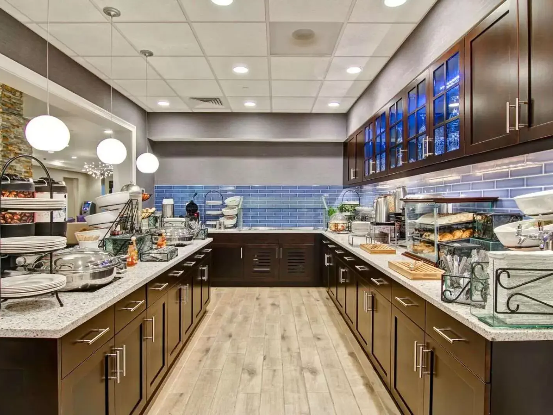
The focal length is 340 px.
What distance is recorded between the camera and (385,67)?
3618mm

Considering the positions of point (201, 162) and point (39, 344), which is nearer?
point (39, 344)

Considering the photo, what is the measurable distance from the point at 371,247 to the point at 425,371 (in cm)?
144

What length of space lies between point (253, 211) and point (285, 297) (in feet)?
5.98

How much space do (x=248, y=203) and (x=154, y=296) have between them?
3.90m

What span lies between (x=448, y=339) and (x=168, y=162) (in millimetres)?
5371

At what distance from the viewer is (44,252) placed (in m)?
1.33

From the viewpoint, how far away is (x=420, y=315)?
5.74 ft

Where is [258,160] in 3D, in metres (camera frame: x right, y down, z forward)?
(-0.30, -0.82, 5.96)

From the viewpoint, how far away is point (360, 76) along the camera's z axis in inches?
155

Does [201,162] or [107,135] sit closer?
[201,162]

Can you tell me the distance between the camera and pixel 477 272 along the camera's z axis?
4.80ft

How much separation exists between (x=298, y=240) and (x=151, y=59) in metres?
3.17

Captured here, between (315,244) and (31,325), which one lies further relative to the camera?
(315,244)

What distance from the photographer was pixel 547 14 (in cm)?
141

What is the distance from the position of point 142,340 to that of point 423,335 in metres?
1.53

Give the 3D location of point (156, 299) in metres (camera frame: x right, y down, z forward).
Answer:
(-0.77, 0.59, 2.20)

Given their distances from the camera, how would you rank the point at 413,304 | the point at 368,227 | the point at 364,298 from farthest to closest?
the point at 368,227, the point at 364,298, the point at 413,304

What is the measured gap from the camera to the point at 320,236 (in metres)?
5.34

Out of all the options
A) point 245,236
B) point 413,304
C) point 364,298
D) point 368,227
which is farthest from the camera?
point 245,236

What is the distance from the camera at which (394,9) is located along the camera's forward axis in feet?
8.47

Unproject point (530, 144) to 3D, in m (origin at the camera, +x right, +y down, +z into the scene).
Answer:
(1.14, -0.28, 1.53)

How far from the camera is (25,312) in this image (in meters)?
1.34
